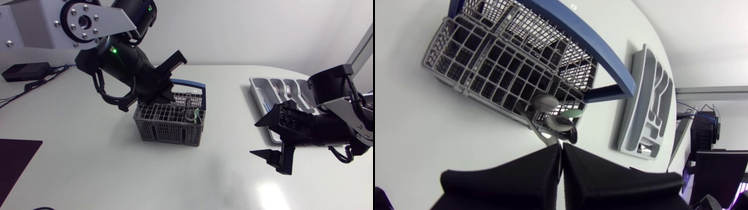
nearer item, the spoon at column 544, row 103 vs the point at column 684, row 69 ... the spoon at column 544, row 103
spatial distance the spoon at column 544, row 103 to the point at column 557, row 23 ... 11.7 centimeters
distance from camera to the point at column 704, row 115 ... 99.6 centimeters
the point at column 555, row 80 observed depth ... 22.8 centimeters
viewer distance to the point at column 557, row 23 ... 11.5 centimeters
more remote of the point at column 639, row 39 and the point at column 504, row 15 ... the point at column 639, row 39
camera depth of the point at column 510, row 150 ... 30.7 centimeters
